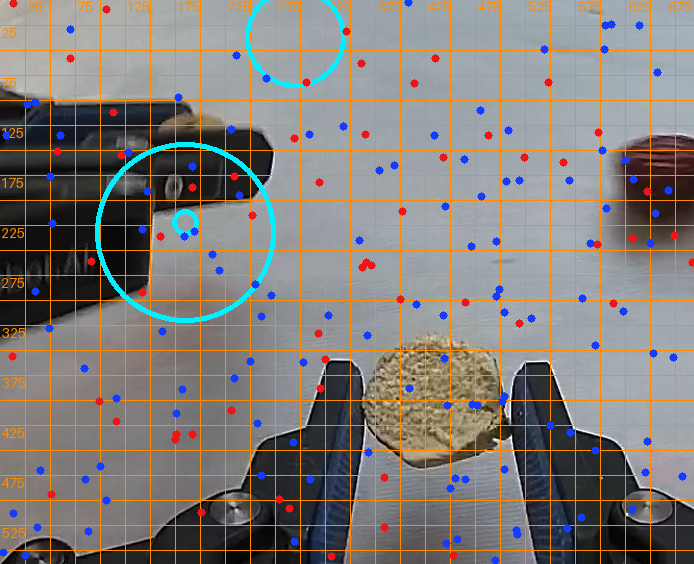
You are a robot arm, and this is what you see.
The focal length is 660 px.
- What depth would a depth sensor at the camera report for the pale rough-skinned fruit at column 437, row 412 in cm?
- Approximately 11.4 cm
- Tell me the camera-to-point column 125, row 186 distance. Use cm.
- Approximately 10.0 cm
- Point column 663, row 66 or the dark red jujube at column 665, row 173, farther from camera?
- Point column 663, row 66
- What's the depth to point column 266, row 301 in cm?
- Approximately 19.3 cm
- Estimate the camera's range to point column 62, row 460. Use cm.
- Approximately 19.1 cm
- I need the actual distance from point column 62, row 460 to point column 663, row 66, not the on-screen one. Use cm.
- Approximately 22.9 cm
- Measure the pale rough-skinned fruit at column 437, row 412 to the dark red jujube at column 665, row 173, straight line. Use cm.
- Approximately 9.0 cm
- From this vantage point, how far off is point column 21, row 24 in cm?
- Approximately 34.6 cm
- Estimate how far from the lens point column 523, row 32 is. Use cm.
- Approximately 20.8 cm
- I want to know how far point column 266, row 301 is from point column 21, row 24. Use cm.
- Approximately 28.4 cm
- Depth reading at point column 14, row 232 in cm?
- Approximately 8.2 cm
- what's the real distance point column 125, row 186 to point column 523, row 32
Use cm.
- Approximately 16.1 cm
